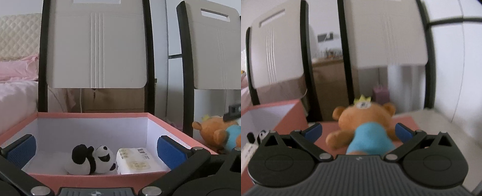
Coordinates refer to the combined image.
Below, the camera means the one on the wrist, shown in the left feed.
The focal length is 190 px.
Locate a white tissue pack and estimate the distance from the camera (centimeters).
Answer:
(138, 160), 26.7 centimeters

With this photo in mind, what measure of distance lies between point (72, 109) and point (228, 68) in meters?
0.87

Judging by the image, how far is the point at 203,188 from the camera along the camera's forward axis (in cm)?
6.1

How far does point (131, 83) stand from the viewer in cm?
54.7

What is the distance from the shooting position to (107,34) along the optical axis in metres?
0.53

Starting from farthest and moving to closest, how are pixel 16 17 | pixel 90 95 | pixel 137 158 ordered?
pixel 16 17, pixel 90 95, pixel 137 158

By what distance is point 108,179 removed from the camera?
161 mm

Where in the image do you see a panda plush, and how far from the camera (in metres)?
(91, 158), 0.367 metres

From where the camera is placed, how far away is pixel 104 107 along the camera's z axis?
98.2cm

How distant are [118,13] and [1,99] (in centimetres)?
41.1

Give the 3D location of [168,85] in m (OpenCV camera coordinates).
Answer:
(0.390, -0.096, 1.504)

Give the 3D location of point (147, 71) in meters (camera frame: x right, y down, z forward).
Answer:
(0.079, -0.079, 0.553)

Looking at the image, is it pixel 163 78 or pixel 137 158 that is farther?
pixel 163 78

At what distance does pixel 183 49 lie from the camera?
1.917 feet

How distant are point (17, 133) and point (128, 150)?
0.682 ft

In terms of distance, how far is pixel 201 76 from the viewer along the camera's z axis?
0.58 meters

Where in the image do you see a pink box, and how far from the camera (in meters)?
(90, 178), 0.158 meters

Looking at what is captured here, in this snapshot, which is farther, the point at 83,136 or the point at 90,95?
the point at 90,95

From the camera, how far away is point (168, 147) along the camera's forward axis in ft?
0.41

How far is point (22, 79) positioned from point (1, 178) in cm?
87.8
